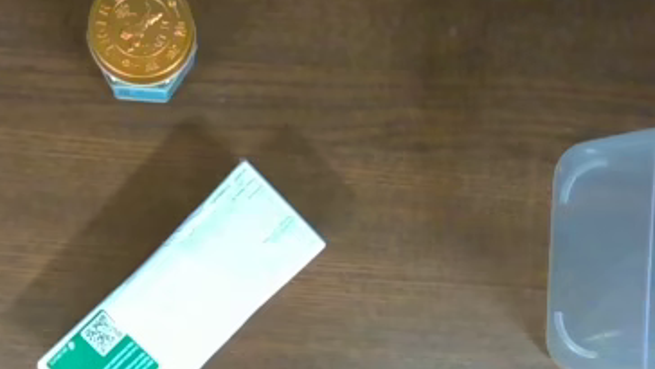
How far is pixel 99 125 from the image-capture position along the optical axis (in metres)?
0.255

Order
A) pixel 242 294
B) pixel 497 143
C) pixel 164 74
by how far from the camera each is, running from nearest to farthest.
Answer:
pixel 164 74, pixel 242 294, pixel 497 143

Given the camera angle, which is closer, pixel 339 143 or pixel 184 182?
pixel 184 182

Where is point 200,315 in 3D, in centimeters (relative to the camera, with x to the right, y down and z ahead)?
(-5.3, 5.4, 23.5)

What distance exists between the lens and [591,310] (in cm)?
28.2

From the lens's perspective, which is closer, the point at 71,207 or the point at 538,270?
the point at 71,207

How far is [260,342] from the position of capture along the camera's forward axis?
270mm

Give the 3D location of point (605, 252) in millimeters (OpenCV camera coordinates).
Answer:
(119, 30, 274)

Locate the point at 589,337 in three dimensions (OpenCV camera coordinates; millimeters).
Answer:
(117, 70, 282)

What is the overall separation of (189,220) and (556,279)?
186mm

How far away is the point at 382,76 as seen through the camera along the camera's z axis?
29.3cm

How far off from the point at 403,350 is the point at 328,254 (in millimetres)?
60

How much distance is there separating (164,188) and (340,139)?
87 mm

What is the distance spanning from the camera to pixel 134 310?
227 millimetres

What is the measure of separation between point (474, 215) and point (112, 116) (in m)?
0.181

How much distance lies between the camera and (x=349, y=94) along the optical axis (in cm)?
28.8

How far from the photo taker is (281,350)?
0.896 feet

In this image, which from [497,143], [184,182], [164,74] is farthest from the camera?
[497,143]

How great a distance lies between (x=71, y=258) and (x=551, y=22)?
0.262 m

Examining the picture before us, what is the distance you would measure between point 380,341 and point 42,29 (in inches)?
8.45

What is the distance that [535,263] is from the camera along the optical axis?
0.310 metres

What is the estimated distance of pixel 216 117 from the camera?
27.0 centimetres

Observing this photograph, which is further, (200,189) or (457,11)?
(457,11)
